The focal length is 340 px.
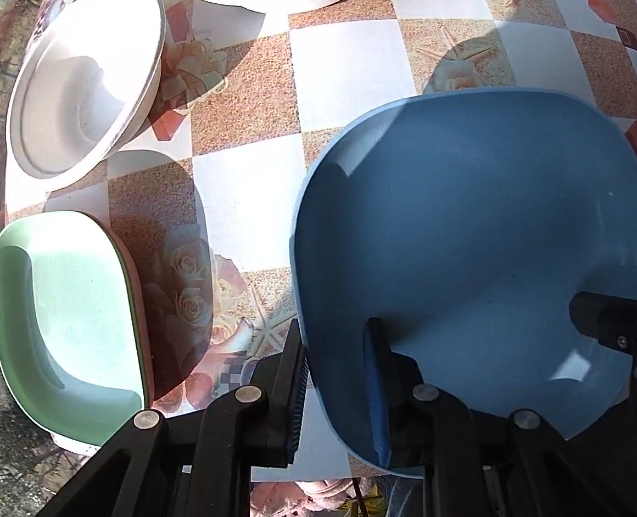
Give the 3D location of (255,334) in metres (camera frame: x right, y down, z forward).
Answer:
(-0.036, 0.043, 0.184)

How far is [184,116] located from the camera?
183mm

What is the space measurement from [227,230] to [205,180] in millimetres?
33

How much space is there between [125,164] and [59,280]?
88 millimetres

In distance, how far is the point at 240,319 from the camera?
185mm

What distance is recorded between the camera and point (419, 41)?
0.544ft

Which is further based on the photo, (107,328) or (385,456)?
(107,328)

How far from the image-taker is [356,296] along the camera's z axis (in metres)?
0.13

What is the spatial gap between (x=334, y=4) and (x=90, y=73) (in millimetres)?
184

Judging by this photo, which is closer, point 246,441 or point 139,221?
point 246,441

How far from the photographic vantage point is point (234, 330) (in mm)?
185

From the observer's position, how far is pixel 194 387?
0.622ft

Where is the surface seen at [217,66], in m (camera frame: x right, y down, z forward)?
(-0.064, -0.118, 0.179)

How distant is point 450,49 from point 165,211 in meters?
0.20

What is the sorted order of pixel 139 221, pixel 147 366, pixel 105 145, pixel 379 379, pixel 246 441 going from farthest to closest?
pixel 139 221 → pixel 147 366 → pixel 105 145 → pixel 379 379 → pixel 246 441

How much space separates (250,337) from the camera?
18.4cm

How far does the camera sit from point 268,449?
6.8 cm

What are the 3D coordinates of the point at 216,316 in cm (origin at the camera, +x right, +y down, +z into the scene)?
(-5.8, 3.4, 18.6)

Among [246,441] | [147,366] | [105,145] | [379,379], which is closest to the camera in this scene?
[246,441]

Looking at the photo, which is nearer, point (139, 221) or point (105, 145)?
point (105, 145)

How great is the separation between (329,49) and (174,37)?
0.11 meters

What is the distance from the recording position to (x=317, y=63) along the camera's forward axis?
0.17 m

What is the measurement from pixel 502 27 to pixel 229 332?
0.850 feet
